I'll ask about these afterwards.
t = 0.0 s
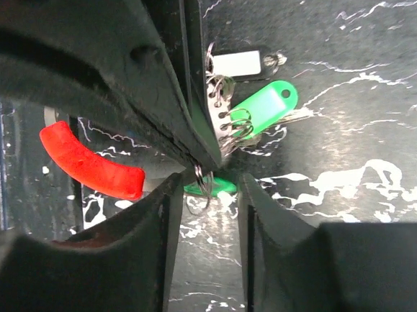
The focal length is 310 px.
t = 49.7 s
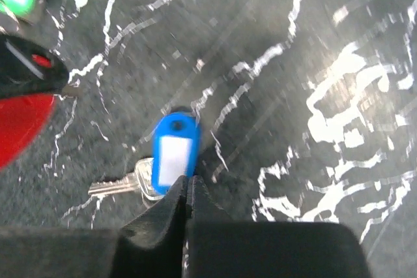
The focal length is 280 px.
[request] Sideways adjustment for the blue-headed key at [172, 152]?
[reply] 0.7 cm left
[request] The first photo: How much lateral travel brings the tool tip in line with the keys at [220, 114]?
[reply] 0.5 cm right
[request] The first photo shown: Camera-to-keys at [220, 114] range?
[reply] 17.3 cm
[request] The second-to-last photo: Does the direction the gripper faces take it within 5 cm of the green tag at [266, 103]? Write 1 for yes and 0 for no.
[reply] 1
